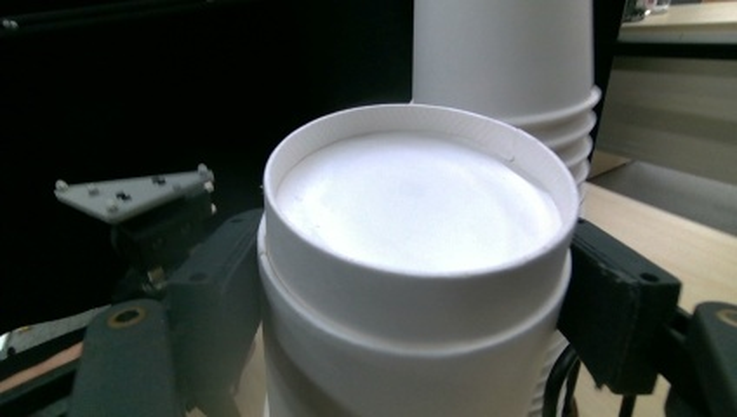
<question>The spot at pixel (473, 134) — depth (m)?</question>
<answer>approximately 0.096 m</answer>
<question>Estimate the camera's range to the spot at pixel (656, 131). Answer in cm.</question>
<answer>approximately 138.3 cm</answer>
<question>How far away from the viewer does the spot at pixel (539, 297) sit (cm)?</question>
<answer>approximately 6.7 cm</answer>
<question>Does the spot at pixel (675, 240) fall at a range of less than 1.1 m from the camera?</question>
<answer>yes</answer>
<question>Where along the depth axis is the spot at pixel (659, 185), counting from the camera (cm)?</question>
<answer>approximately 174.9 cm</answer>
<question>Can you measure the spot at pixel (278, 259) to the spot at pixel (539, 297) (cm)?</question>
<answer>approximately 4.7 cm</answer>
